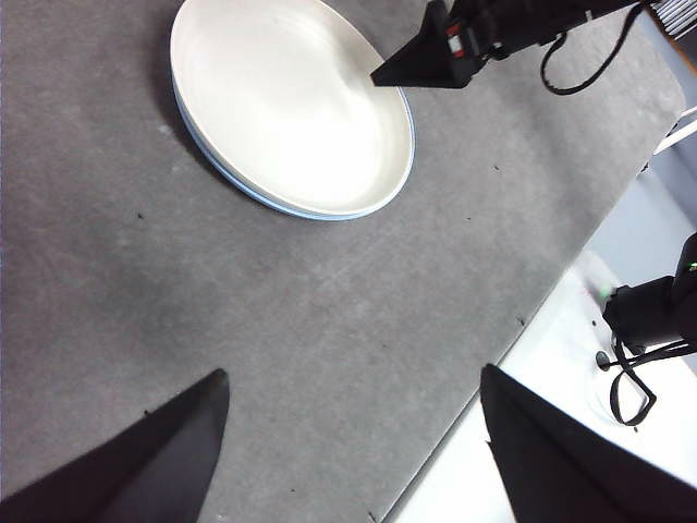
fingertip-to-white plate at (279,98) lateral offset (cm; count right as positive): -6
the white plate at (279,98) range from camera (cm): 40
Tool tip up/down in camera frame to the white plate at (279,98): up
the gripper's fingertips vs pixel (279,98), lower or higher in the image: lower
